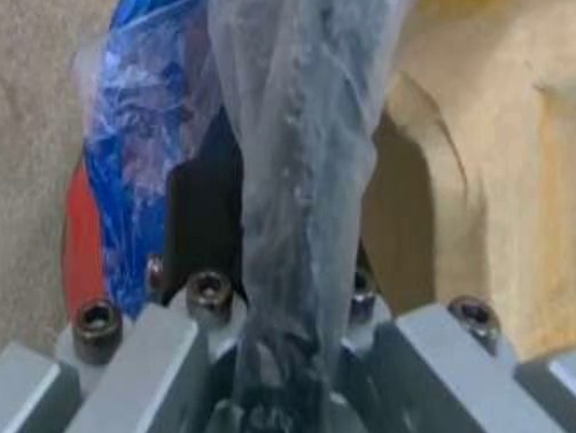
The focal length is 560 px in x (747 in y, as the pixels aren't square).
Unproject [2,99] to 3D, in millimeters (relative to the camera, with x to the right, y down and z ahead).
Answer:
(-193, -59, 351)

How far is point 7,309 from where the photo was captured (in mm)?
336

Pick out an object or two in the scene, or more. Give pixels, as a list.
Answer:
- liner [318,14]

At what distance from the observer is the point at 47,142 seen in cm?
36.8

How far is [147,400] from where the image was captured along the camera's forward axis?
0.071 meters

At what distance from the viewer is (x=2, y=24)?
35.8 centimetres

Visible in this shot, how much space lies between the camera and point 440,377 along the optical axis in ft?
0.258

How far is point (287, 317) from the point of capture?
92 mm

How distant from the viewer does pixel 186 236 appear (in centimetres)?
11.2

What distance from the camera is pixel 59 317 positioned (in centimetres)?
36.2

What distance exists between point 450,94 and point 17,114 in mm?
323

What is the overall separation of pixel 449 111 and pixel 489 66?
0.010 m

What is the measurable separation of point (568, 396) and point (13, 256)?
33.7 cm

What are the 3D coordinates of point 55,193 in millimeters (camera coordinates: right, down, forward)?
(-160, -11, 367)

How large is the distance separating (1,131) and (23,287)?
0.262 feet
